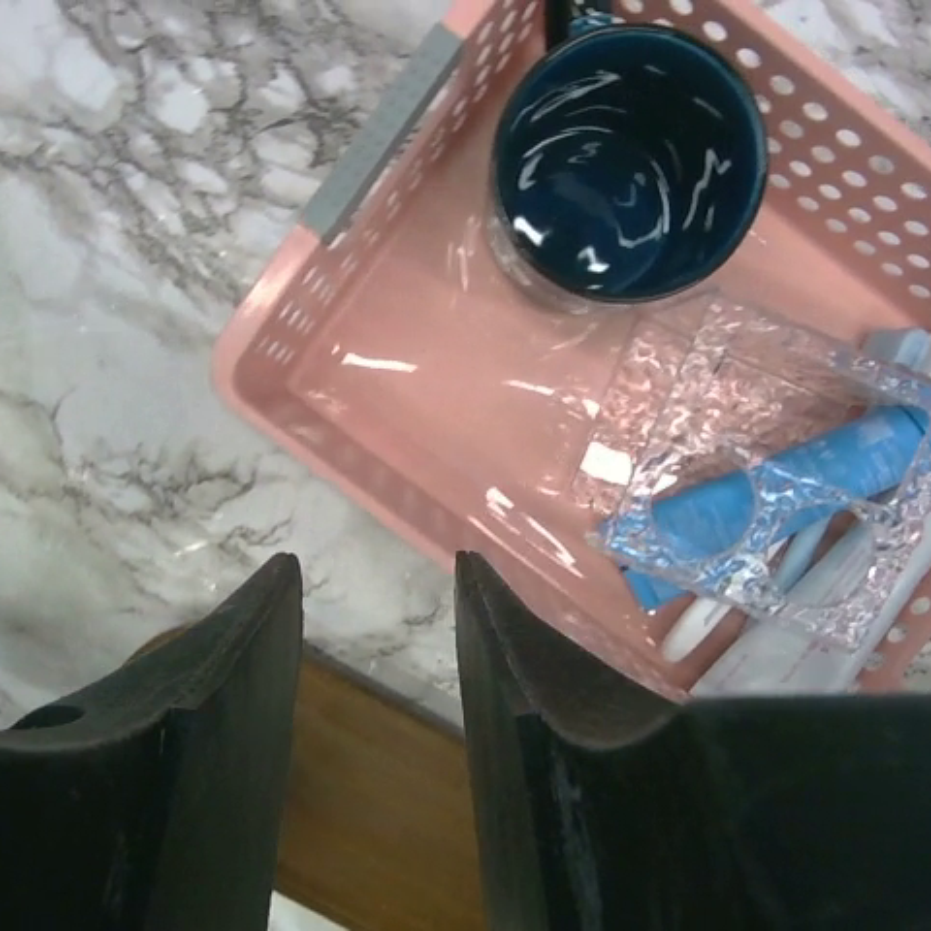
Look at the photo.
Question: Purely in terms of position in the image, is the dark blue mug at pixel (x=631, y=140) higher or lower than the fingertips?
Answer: In the image, the dark blue mug at pixel (x=631, y=140) appears higher than the fingertips.

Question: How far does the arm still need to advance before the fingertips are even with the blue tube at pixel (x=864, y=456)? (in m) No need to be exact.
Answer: Something like 0.11 m.

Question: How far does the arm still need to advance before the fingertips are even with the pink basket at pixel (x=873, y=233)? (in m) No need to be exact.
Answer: Something like 0.18 m.

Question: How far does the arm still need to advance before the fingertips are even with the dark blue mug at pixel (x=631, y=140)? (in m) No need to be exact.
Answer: Something like 0.22 m.

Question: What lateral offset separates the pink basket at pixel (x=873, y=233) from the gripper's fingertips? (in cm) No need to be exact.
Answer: Roughly 19 cm right for the pink basket at pixel (x=873, y=233).

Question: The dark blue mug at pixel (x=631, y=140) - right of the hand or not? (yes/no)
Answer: Yes

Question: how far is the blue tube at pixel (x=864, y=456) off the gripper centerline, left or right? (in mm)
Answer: About 186 mm right, I think.

